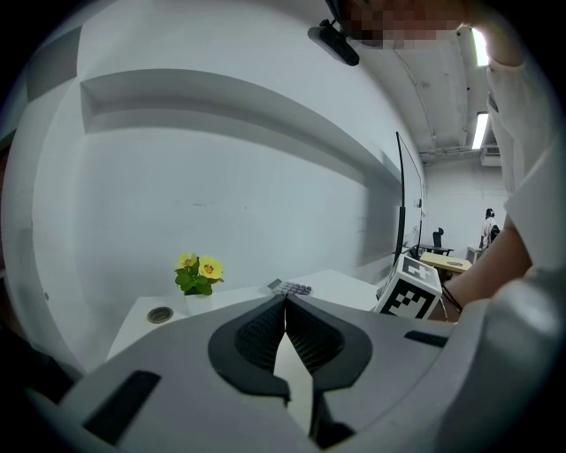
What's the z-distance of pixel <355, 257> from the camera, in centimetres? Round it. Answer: 96 centimeters.
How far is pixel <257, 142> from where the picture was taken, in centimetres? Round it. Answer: 51 centimeters.
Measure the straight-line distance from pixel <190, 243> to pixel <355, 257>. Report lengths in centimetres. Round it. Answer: 106 centimeters.
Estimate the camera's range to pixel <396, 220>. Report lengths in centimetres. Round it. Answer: 146 centimeters.
